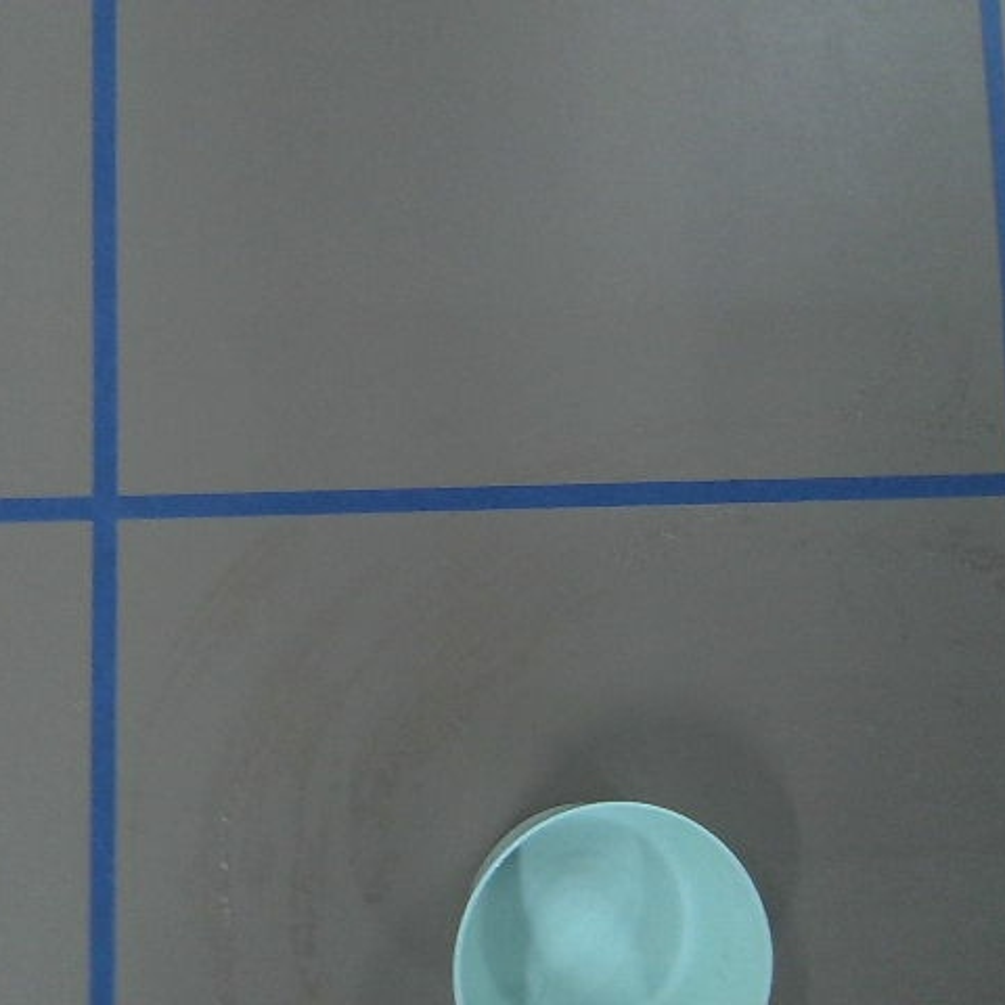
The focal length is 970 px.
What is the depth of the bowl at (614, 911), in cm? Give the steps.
Physical span ≈ 11.6 cm
Opposite edges: (467, 903), (763, 903)
Span in pixels = 763 - 467 = 296 px
Distance from the camera = focal length * physical span / span in pixels = 970 * 11.6 / 296 = 38.0 cm
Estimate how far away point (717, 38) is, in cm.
43.7
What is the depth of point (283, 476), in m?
0.41
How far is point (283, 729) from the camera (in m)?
0.40
